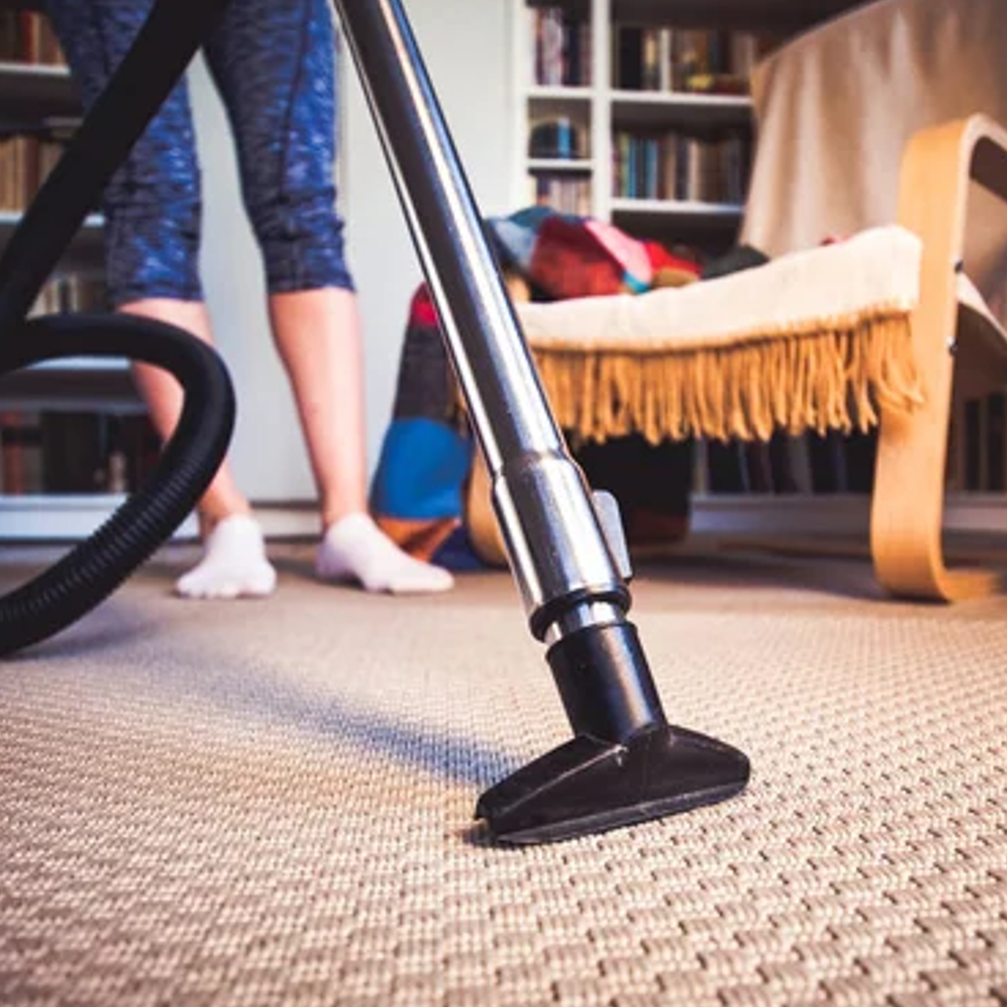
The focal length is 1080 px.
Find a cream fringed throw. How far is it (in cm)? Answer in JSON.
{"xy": [740, 348], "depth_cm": 159.2}
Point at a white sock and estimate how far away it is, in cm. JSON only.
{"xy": [376, 559], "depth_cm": 164.6}
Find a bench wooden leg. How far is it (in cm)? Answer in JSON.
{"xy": [931, 417], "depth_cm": 144.5}
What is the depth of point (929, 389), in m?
1.440
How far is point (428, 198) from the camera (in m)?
0.739
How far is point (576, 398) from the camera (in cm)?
170.4
